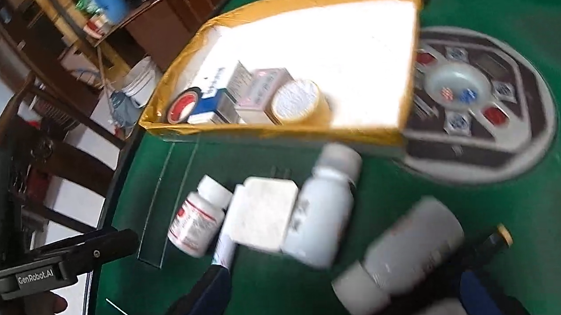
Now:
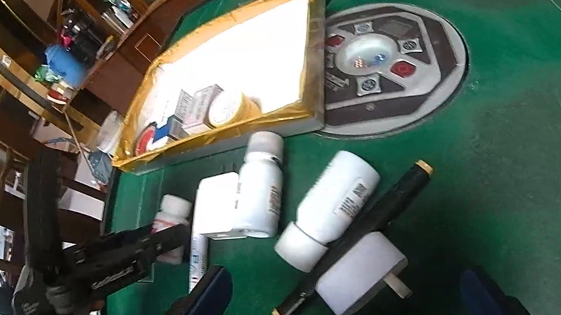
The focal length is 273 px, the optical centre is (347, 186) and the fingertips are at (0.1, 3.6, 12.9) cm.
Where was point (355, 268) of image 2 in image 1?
out of view
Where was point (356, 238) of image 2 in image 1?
[430, 299]
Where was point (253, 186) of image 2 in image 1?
[322, 210]
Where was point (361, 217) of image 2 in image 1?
[434, 276]
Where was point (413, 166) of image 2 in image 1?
[494, 232]
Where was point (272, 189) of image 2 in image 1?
[342, 218]
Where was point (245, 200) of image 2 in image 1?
[309, 225]
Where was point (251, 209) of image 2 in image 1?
[314, 236]
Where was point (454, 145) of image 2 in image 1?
[531, 217]
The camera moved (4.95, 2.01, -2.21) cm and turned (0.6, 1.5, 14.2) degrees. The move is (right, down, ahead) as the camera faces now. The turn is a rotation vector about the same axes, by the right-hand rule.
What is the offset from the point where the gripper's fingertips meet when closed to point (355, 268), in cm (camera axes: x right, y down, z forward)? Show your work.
Same point in image 1: out of view, so can't triangulate
Depth by eye ≈ 13.9 cm
Right of the camera = (x − centre x) × depth ÷ focal length = (355 − 347) × 13.9 ÷ 273 = 0.4 cm
Down from the camera = (y − centre y) × depth ÷ focal length = (268 − 186) × 13.9 ÷ 273 = 4.2 cm
From the fingertips = (right, down, depth) − fingertips = (0.4, 4.2, 13.9) − (0.1, 3.6, 12.9) = (0.3, 0.6, 1.0) cm
Between the fingers? maybe
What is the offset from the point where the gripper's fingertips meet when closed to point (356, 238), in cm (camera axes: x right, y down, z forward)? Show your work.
Same point in image 1: (430, 299)
Lens distortion: too large to triangulate
Depth by eye ≈ 16.9 cm
Right of the camera = (x − centre x) × depth ÷ focal length = (356 − 347) × 16.9 ÷ 273 = 0.6 cm
Down from the camera = (y − centre y) × depth ÷ focal length = (238 − 186) × 16.9 ÷ 273 = 3.2 cm
From the fingertips = (right, down, depth) − fingertips = (0.6, 3.2, 16.9) − (0.1, 3.6, 12.9) = (0.5, -0.4, 4.0) cm
Between the fingers? no
